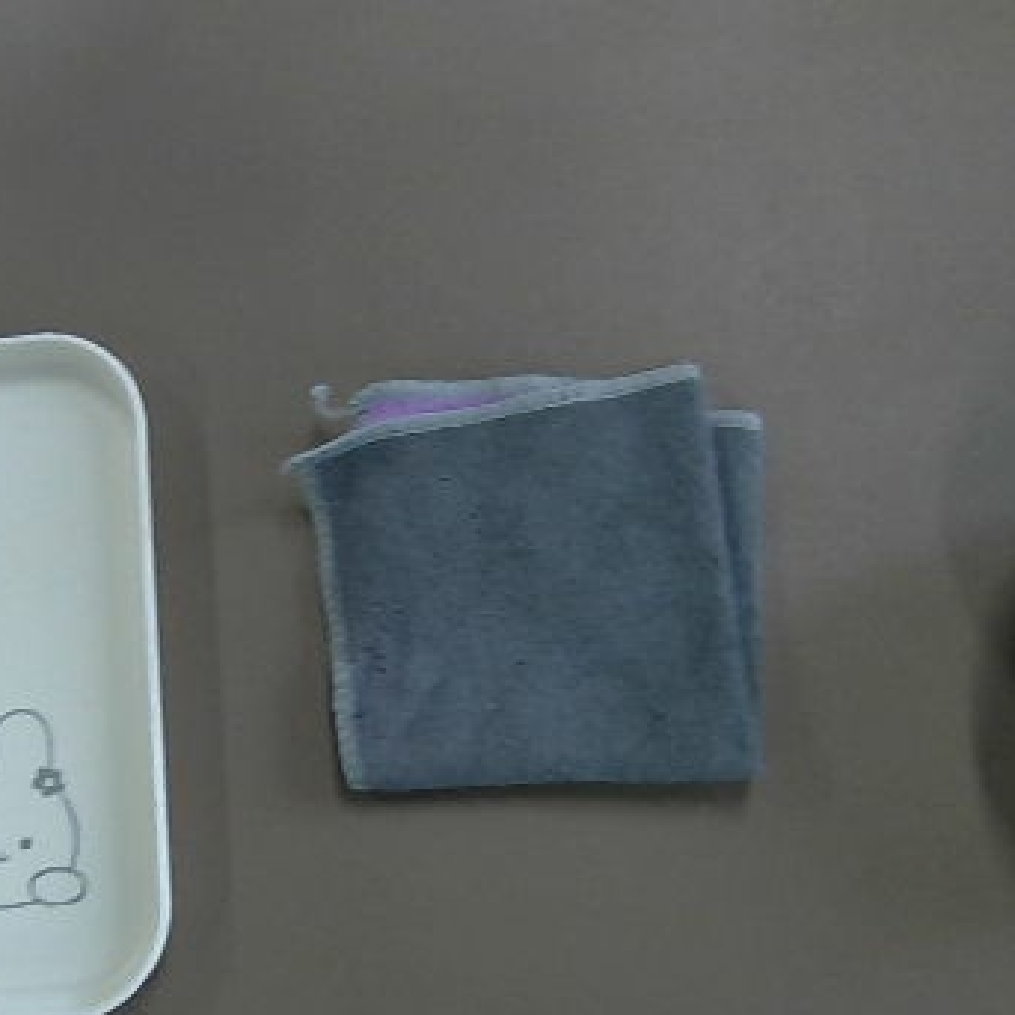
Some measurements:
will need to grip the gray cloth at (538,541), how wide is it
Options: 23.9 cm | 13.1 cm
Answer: 13.1 cm
